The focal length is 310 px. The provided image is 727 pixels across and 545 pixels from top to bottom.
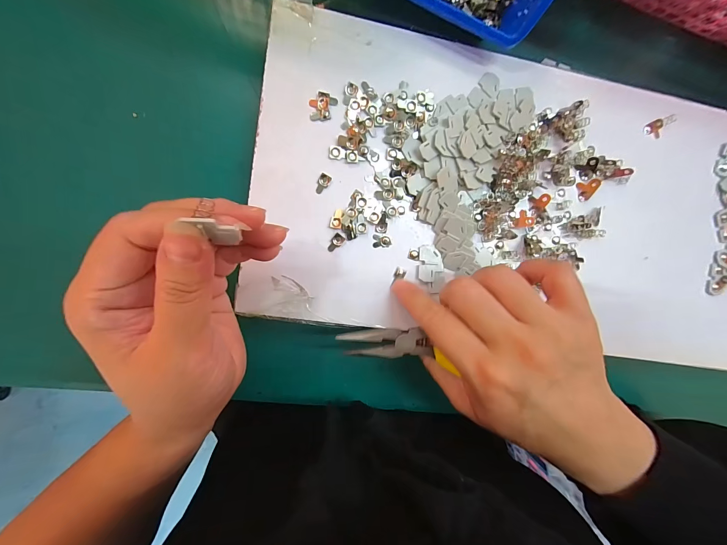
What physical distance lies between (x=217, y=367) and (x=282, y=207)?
4.40 inches

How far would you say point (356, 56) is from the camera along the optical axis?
0.671ft

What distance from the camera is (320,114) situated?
20.3cm

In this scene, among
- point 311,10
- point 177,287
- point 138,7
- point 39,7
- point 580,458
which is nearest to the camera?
point 177,287

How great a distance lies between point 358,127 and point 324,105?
26 millimetres

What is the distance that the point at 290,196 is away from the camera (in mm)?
208

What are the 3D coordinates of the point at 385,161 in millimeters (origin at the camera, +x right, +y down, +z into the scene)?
(15, -77, 212)

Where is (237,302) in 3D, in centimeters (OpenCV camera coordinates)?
(-8.5, 2.0, 20.7)

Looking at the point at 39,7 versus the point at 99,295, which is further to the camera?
the point at 39,7

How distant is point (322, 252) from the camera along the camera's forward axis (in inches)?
8.38

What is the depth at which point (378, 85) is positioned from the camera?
0.684 ft

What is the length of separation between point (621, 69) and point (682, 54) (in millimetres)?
39

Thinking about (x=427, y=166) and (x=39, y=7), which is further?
(x=39, y=7)

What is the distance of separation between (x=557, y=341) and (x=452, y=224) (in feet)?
0.318

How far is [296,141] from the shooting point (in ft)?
0.671

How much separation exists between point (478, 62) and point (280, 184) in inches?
6.38

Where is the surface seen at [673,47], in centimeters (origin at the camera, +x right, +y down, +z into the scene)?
(25.4, -18.4, 25.0)

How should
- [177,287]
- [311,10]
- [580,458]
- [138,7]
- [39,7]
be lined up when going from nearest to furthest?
[177,287] < [580,458] < [311,10] < [39,7] < [138,7]

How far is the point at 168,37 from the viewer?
0.332 meters

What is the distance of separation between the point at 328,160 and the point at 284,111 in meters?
0.041

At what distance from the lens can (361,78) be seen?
20.6 centimetres

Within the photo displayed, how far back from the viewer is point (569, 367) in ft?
0.506

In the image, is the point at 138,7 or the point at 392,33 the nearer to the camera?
the point at 392,33
